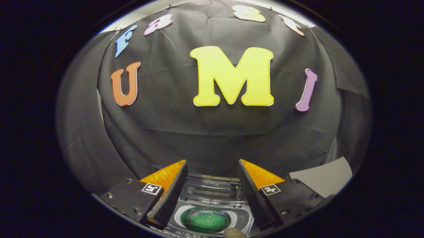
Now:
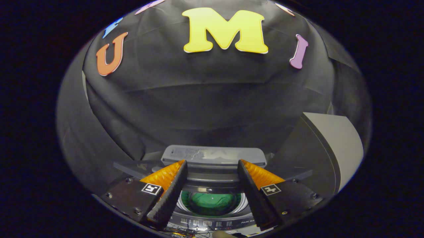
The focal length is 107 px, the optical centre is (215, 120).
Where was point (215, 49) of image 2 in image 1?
[222, 103]
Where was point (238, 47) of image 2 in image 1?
[244, 101]
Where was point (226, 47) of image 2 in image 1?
[232, 102]
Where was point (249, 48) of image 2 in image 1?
[255, 102]
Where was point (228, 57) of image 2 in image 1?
[234, 111]
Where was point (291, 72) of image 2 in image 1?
[297, 116]
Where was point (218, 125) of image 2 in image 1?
[222, 167]
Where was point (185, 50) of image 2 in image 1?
[194, 103]
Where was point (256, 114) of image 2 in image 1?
[258, 159]
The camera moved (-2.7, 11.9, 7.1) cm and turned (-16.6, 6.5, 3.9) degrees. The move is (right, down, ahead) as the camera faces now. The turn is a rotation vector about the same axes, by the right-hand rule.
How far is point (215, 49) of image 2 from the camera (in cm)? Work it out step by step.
In image 1: (222, 103)
Lens distortion: too large to triangulate
Estimated depth ≈ 34.3 cm
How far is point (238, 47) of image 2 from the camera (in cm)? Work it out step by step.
In image 1: (244, 101)
Lens distortion: too large to triangulate
Estimated depth ≈ 33.1 cm
